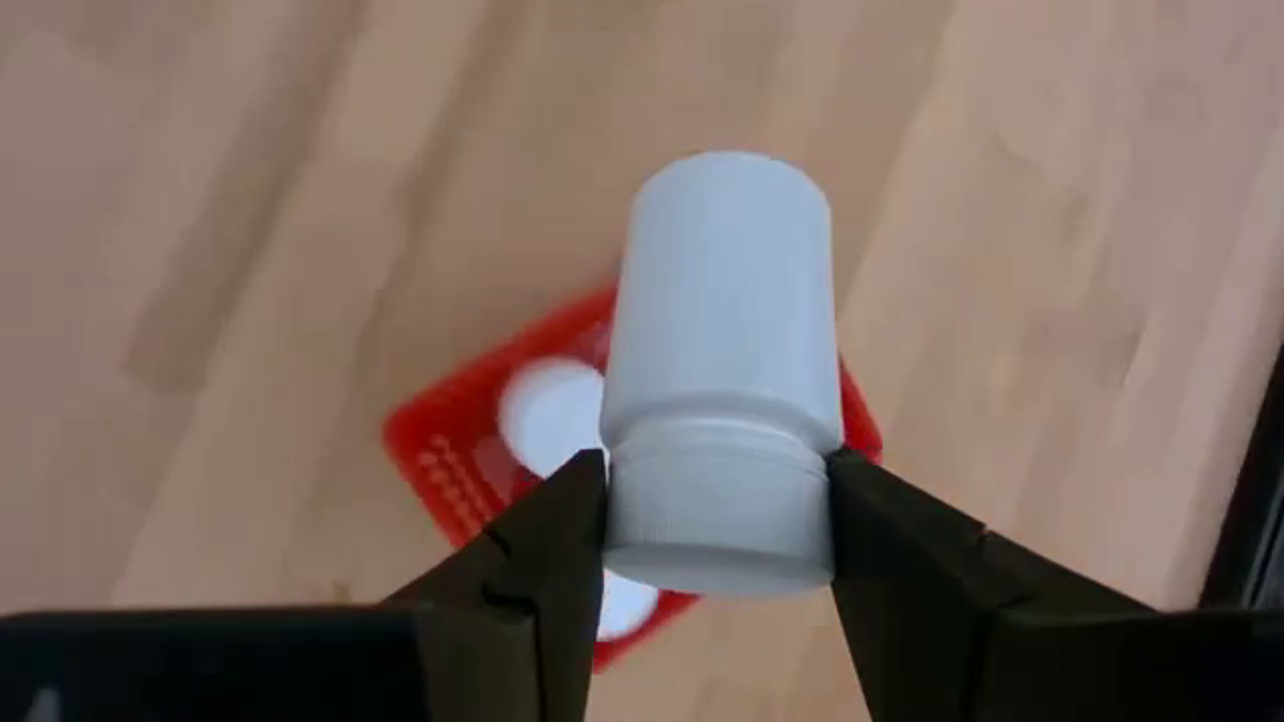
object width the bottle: 36 millimeters
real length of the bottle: 72 millimeters
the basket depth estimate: 217 millimeters
